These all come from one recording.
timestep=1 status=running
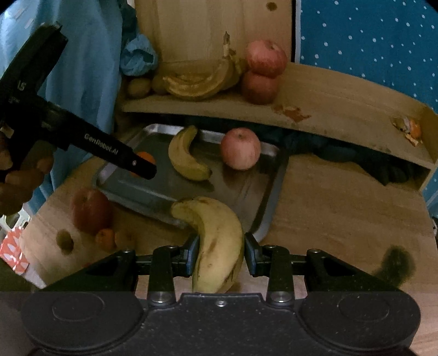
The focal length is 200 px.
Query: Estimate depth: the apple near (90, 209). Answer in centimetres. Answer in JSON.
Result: {"value_cm": 21.5}
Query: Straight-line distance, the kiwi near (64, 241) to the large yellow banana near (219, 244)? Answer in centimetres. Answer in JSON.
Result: {"value_cm": 24.5}
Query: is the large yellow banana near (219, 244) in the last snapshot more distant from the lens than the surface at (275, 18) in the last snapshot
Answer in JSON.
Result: {"value": false}
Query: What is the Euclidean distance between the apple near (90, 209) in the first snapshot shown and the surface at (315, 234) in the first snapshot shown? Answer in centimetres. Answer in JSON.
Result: {"value_cm": 27.8}
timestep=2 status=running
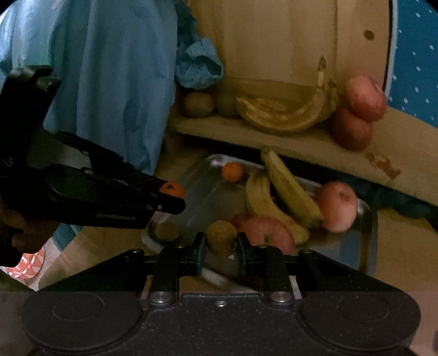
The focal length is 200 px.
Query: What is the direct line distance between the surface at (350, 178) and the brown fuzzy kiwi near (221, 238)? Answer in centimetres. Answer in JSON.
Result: {"value_cm": 23.1}
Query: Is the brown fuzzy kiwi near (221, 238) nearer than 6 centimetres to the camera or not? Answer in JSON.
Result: {"value": false}
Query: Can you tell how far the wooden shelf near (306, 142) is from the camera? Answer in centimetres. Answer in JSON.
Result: {"value_cm": 27.9}
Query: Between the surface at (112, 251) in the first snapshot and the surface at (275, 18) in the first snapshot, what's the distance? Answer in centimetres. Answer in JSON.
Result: {"value_cm": 44.6}
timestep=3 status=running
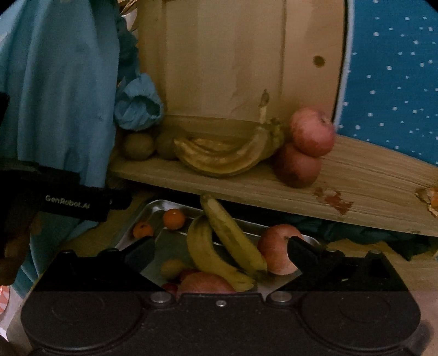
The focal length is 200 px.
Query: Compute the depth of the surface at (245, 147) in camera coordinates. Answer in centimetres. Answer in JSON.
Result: {"value_cm": 27.1}
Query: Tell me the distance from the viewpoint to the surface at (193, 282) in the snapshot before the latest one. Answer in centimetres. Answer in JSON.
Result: {"value_cm": 21.2}
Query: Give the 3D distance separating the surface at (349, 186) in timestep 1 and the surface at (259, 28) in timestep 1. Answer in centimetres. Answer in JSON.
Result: {"value_cm": 31.3}
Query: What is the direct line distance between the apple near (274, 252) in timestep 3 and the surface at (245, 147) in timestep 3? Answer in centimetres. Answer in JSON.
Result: {"value_cm": 14.0}
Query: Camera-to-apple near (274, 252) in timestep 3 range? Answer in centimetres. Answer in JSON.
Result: {"value_cm": 22.6}
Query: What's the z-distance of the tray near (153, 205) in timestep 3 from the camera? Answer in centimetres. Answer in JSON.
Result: {"value_cm": 32.7}
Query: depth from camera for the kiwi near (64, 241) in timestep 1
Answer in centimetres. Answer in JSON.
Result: {"value_cm": 21.8}
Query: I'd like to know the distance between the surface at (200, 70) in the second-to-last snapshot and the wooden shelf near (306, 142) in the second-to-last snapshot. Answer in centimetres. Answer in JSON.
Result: {"value_cm": 21.3}
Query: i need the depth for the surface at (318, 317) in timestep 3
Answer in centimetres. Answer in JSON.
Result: {"value_cm": 4.3}
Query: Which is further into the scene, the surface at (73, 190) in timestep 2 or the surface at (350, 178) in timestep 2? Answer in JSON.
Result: {"value": "surface at (350, 178) in timestep 2"}
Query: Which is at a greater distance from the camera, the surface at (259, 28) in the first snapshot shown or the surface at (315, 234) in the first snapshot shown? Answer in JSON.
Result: {"value": "surface at (259, 28) in the first snapshot shown"}
